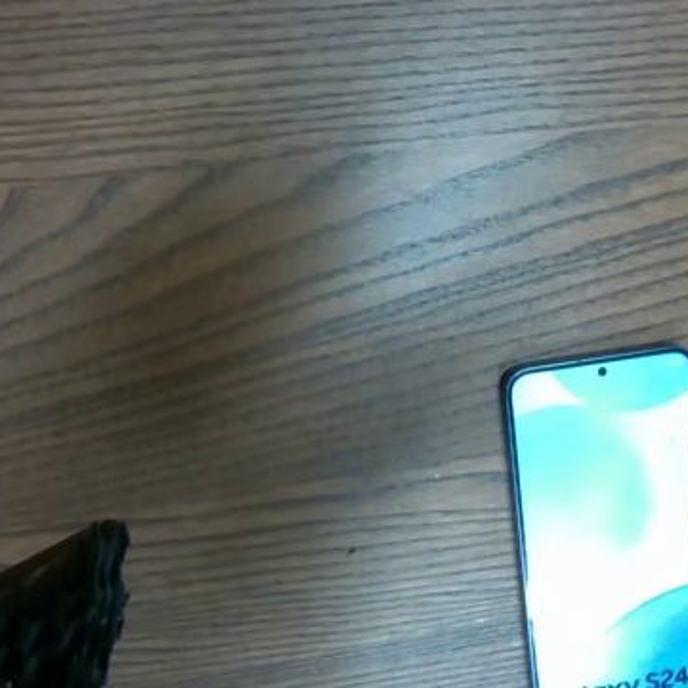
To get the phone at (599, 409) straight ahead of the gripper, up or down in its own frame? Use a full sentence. In the gripper frame, pointing straight at the phone at (599, 409) requires the gripper to move down.
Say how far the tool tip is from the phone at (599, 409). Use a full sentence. Measured at the fingertips, my distance to the phone at (599, 409) is 15.8 centimetres.
